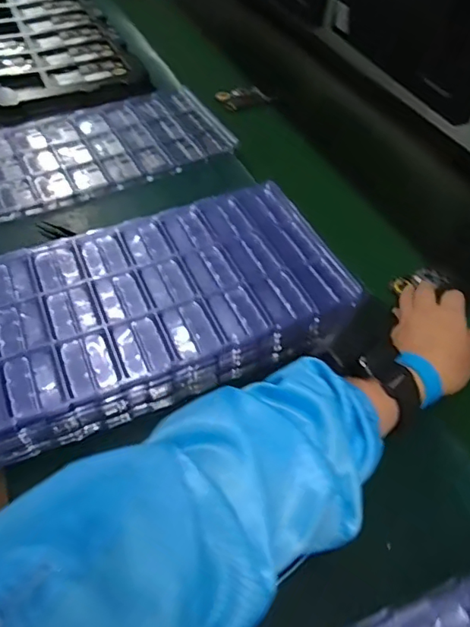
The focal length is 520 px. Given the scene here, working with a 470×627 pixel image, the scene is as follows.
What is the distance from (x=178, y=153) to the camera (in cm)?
73.9

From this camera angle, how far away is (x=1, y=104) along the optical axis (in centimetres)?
82.4

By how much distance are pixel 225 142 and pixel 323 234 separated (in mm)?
207

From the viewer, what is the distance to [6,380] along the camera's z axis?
439 mm

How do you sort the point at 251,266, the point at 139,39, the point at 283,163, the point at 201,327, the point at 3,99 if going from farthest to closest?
the point at 139,39, the point at 3,99, the point at 283,163, the point at 251,266, the point at 201,327

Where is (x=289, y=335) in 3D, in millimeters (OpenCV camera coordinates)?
(51, 20, 481)

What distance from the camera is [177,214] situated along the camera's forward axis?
0.58 m

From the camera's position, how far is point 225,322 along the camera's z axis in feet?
1.60

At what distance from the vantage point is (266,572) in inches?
10.84

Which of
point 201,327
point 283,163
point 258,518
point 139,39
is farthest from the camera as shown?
point 139,39

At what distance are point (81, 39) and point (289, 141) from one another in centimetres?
51.0

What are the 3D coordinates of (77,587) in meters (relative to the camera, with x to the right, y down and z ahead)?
(-0.061, 0.105, 0.204)

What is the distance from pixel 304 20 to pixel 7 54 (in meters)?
0.56

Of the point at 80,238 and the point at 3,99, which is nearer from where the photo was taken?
the point at 80,238

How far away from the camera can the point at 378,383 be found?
1.215 feet

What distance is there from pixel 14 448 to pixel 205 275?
0.758 feet

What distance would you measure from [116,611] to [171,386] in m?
0.25

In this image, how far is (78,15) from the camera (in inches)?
42.02

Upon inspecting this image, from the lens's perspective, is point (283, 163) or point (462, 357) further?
point (283, 163)

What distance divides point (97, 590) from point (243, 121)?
2.403 ft

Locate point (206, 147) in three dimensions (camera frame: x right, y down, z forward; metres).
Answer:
(-0.041, -0.240, 0.748)

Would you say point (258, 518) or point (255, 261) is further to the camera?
point (255, 261)

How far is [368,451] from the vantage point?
33.6 centimetres
